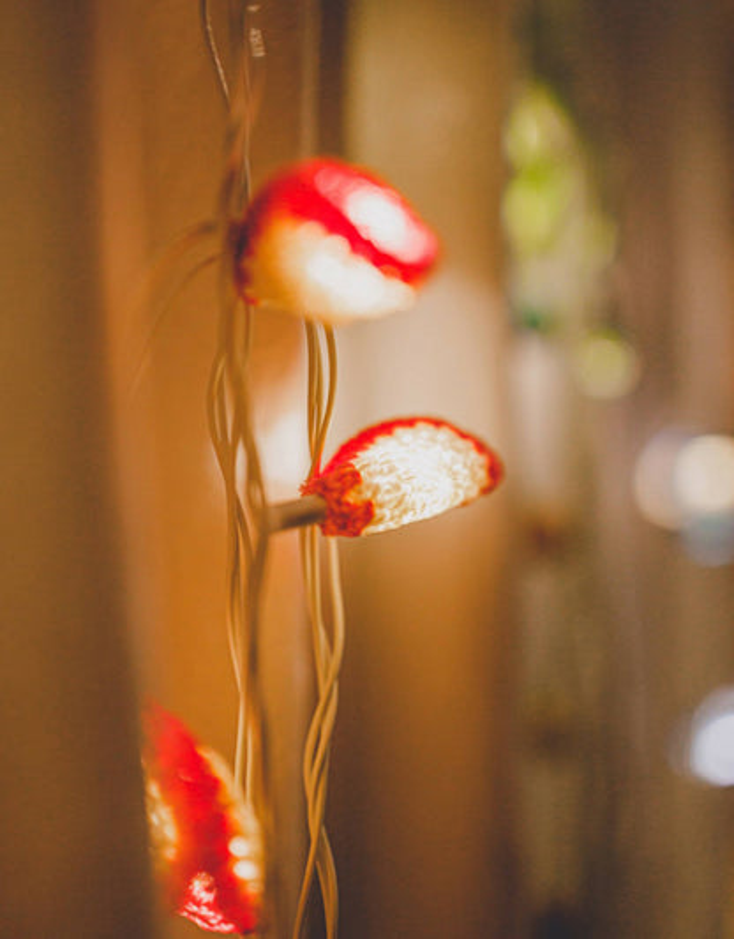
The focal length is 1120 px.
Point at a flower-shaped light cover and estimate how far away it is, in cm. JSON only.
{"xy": [200, 830], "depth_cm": 19.4}
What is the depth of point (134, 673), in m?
0.193
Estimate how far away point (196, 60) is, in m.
0.201
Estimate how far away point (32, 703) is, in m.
0.187
